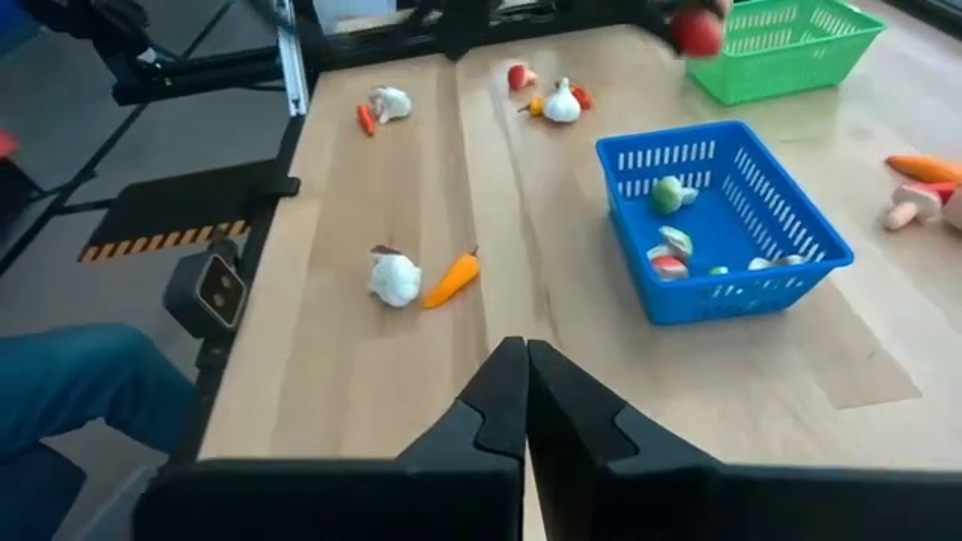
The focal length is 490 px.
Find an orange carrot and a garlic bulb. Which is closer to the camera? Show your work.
Orange carrot: at (466, 268), depth: about 36.1 cm
Garlic bulb: at (393, 105), depth: about 53.3 cm
Compare the depths: 36.1 < 53.3
Answer: orange carrot
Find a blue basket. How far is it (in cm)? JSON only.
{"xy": [753, 218], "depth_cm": 35.0}
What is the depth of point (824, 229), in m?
0.28
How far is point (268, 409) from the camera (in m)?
0.31
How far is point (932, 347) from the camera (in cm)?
28.6
